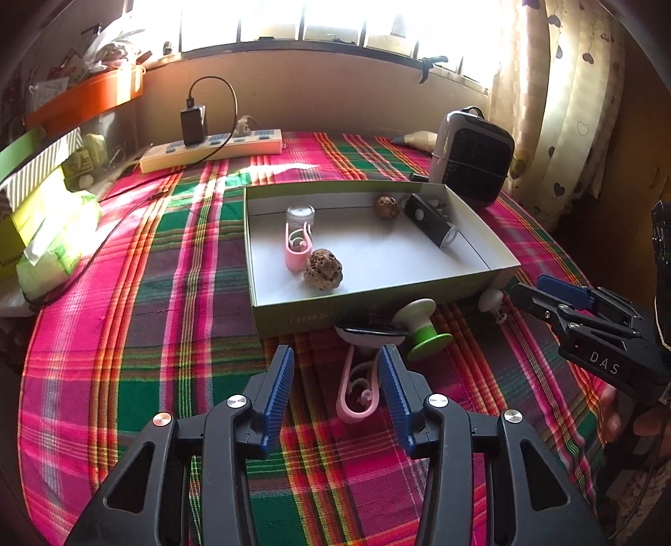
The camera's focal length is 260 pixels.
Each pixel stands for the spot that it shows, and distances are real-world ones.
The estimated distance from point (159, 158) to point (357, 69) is forty-six centimetres.
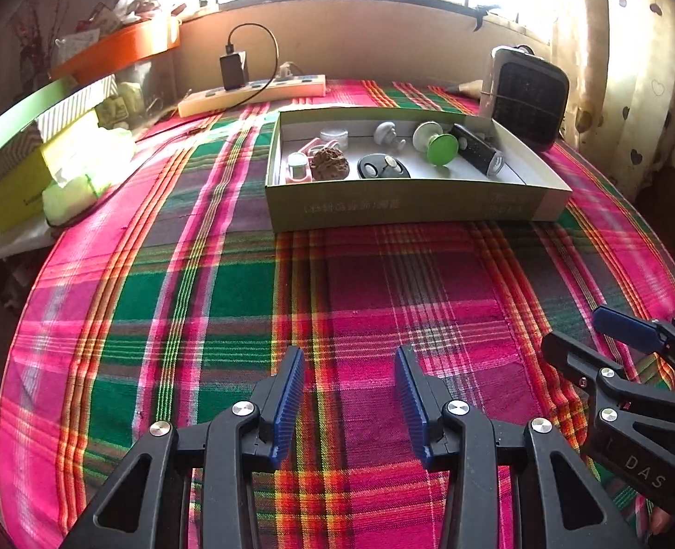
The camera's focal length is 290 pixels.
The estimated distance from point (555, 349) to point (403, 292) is nine centimetres.
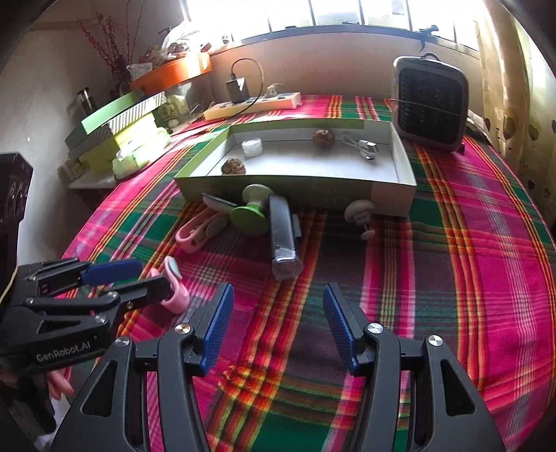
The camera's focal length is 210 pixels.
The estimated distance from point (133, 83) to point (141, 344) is eighty-two centimetres.
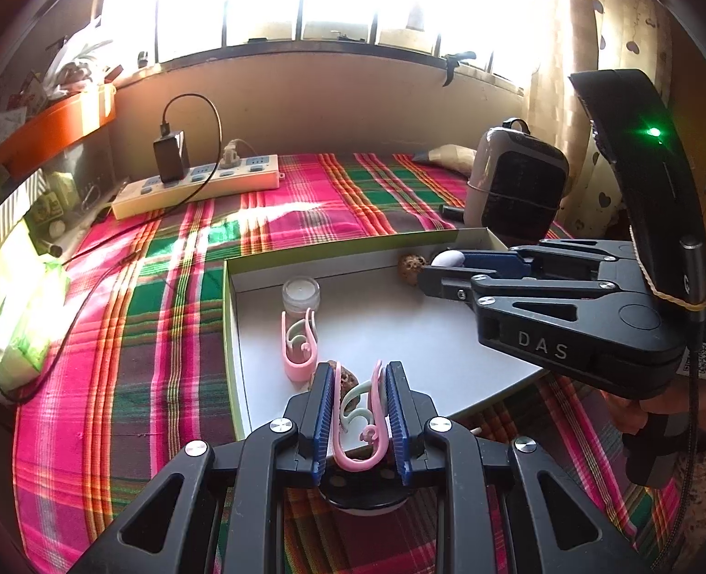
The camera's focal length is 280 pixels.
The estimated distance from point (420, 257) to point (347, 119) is forty-one centimetres.
